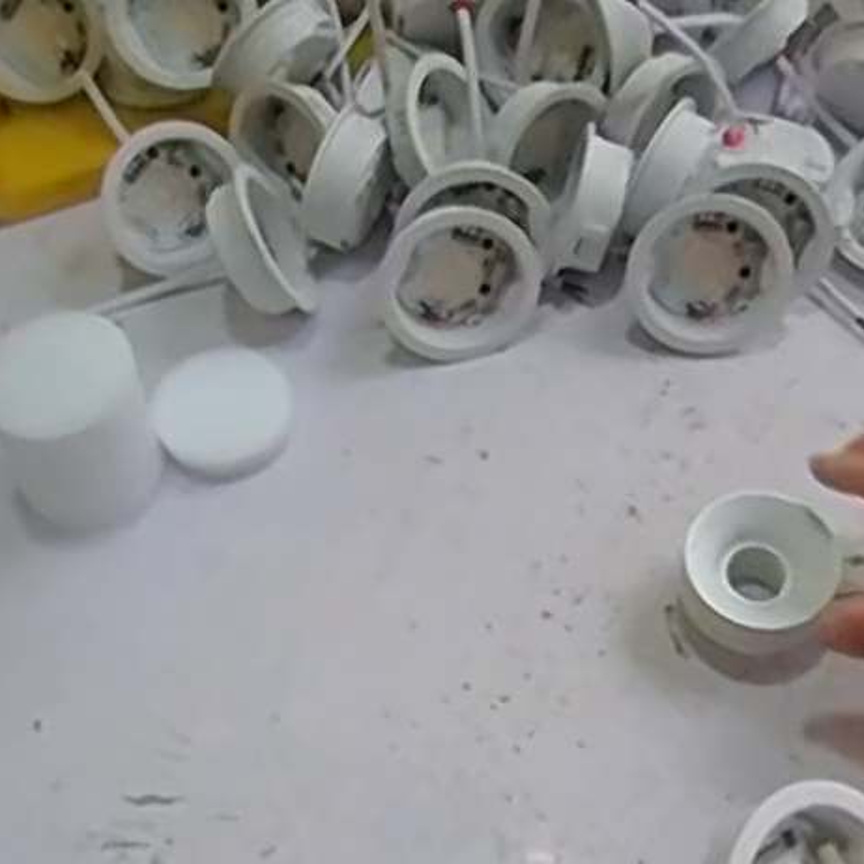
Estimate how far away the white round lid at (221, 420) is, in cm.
54.3
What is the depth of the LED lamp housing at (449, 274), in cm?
56.2
